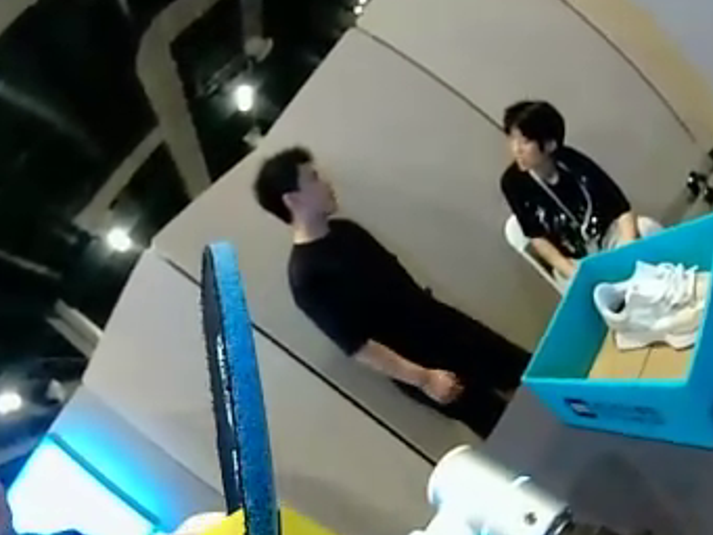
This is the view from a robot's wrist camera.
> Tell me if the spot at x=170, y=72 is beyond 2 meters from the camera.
yep
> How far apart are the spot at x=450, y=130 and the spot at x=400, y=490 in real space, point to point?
1.61 meters
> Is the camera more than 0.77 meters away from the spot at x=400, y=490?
yep
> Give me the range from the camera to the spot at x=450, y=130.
2.00 meters
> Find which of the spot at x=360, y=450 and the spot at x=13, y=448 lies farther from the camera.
the spot at x=13, y=448
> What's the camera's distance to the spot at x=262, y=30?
4.82 meters
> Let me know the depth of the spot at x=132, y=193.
4.86 meters
